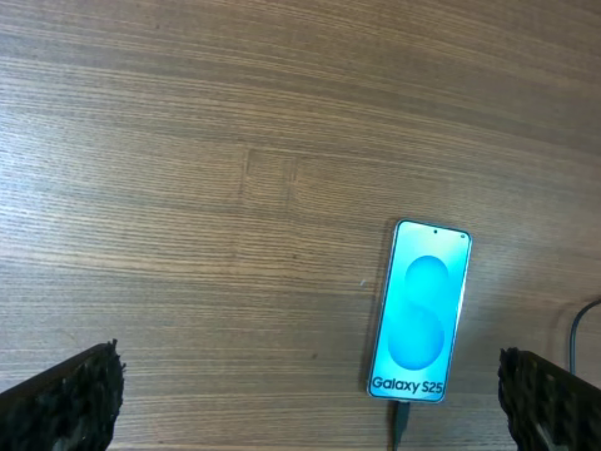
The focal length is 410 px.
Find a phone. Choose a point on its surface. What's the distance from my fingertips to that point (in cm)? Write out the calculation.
Where the fingertips would meet: pixel (314, 370), depth ≈ 9.5 cm
Phone: pixel (425, 281), depth ≈ 33.5 cm
Forward = object depth − fingertip depth = 33.5 − 9.5 = 24.0 cm
Right of the fingertips ≈ 8.9 cm
Down from the fingertips ≈ 1.1 cm
Distance = √(forward² + right² + down²) = √(24.0² + 8.9² + 1.1²) = 25.6 cm
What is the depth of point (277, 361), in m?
0.31
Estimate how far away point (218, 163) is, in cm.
29.8
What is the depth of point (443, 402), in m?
0.35
